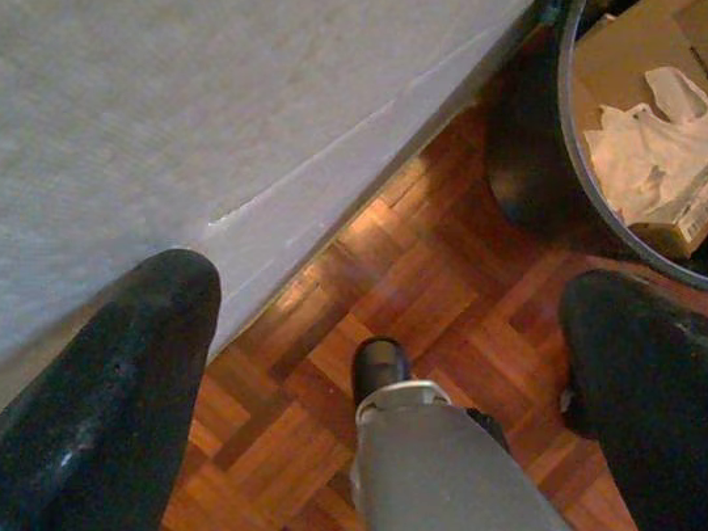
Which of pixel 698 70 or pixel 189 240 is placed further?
pixel 698 70

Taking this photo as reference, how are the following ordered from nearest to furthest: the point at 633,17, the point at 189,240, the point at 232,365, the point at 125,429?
1. the point at 125,429
2. the point at 189,240
3. the point at 633,17
4. the point at 232,365

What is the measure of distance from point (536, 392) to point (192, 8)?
66.4cm

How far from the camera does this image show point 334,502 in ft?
2.076

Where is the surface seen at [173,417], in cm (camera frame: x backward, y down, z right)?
(-8.0, 2.3, -2.7)

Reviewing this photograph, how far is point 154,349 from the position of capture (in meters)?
0.072

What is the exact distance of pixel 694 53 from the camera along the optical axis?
446mm

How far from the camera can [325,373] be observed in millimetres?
627

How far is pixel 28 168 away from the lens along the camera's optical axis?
62 mm

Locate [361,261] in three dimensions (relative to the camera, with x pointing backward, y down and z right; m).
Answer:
(-0.628, -0.005, 0.007)

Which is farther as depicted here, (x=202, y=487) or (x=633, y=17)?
(x=202, y=487)

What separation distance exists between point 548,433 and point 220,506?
1.338 ft

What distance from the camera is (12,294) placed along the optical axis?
0.074 metres

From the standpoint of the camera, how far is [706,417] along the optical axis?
63 millimetres

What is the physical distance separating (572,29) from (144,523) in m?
0.374

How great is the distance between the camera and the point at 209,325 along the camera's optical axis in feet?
0.320

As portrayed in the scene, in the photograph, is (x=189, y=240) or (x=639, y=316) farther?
(x=189, y=240)

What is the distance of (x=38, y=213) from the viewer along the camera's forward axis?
67mm

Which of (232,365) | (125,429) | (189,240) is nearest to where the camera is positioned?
(125,429)

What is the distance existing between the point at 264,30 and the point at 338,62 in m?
0.037

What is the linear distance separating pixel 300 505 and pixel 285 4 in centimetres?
64.7

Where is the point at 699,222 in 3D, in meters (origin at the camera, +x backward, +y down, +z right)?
(-0.465, -0.039, 0.308)

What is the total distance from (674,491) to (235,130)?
0.087 meters
